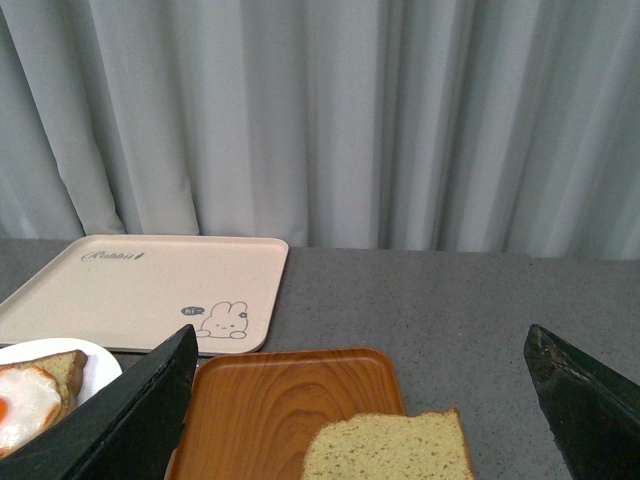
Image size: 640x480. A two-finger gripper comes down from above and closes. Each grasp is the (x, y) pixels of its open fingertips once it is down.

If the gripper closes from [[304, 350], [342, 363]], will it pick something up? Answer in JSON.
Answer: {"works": false, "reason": "slips"}

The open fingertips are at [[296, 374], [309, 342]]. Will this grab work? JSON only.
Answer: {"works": true}

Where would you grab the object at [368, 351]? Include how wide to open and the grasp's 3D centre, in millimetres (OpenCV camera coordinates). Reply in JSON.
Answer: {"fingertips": [[306, 367], [315, 348]], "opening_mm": 32, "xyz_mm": [-11, 132, 467]}

